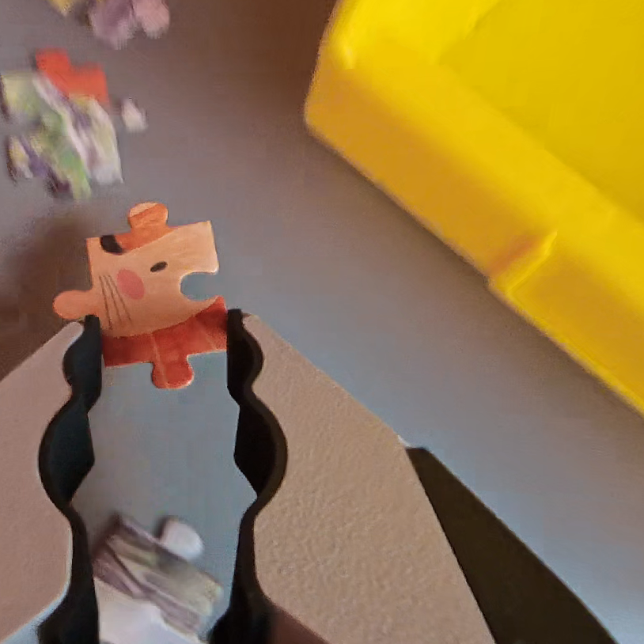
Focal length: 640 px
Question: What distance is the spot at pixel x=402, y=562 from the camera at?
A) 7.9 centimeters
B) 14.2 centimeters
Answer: A)

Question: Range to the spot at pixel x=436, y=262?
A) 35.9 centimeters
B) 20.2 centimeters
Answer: B)

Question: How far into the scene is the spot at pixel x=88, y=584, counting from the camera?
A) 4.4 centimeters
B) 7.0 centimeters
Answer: B)

